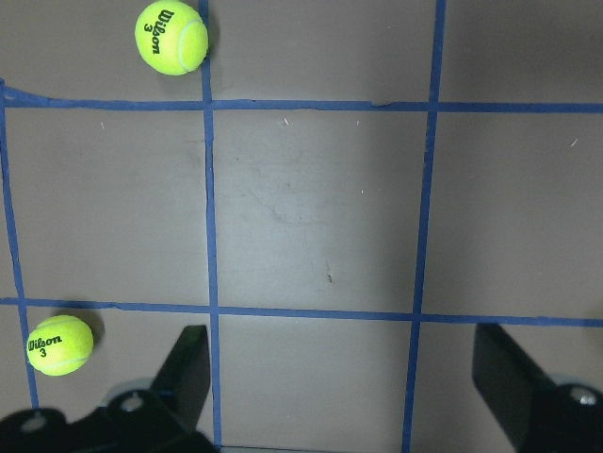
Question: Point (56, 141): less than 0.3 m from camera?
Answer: no

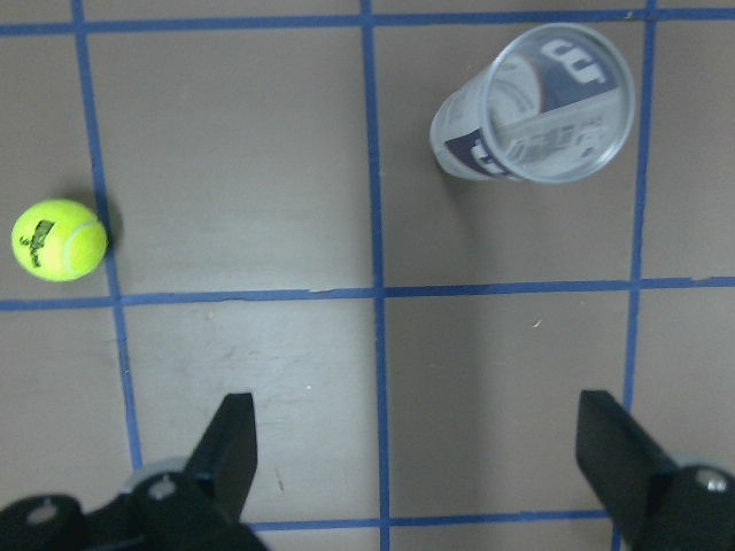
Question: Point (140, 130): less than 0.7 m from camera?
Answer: yes

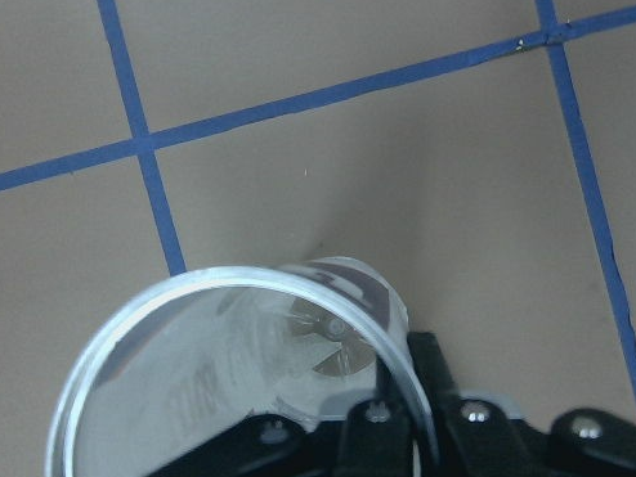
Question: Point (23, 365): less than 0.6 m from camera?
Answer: yes

